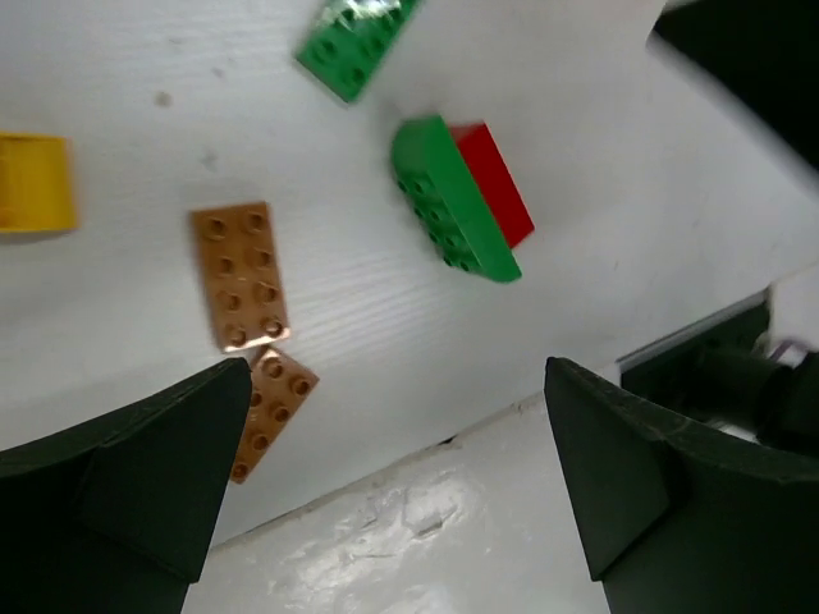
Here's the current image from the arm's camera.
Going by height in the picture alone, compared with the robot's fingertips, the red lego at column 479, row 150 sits higher.
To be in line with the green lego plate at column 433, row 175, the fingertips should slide 1.5cm right.
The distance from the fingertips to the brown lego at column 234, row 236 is 10.6cm.
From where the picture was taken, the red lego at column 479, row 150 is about 23.5cm away.
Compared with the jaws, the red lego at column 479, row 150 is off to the right.
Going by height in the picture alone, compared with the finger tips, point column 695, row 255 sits higher.
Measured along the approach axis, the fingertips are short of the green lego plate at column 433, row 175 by 10.9cm.
